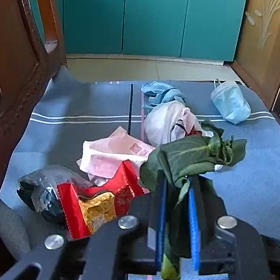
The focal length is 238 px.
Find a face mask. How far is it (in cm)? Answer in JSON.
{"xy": [230, 103], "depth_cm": 38.8}
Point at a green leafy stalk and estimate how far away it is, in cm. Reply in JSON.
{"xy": [185, 175], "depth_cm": 10.7}
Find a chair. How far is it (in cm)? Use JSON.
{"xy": [262, 179], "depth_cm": 29.8}
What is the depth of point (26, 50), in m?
0.265
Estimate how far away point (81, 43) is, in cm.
150.3
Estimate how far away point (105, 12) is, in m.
1.409
